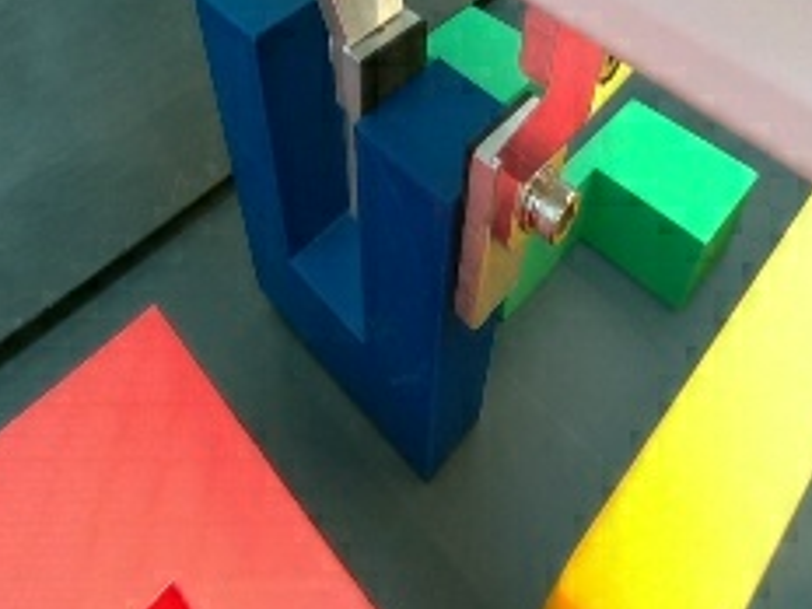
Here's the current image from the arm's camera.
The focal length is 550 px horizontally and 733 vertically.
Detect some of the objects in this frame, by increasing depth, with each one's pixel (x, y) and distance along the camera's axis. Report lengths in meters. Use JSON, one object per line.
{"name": "green block", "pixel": [663, 204], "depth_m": 0.216}
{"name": "green block", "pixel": [540, 260], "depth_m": 0.231}
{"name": "green block", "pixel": [477, 43], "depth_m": 0.279}

